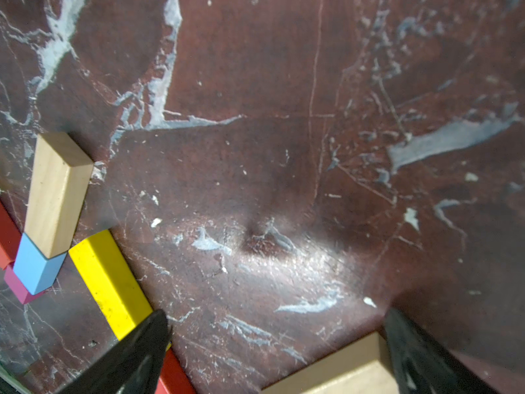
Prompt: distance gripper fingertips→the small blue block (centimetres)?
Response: about 21.2 centimeters

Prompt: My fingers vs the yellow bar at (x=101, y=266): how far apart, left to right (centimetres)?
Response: left: 11.3 centimeters

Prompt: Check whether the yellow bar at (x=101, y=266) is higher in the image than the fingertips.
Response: yes

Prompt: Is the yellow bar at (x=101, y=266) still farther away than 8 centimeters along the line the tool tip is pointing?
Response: no

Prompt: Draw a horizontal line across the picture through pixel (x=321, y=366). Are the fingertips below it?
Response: no

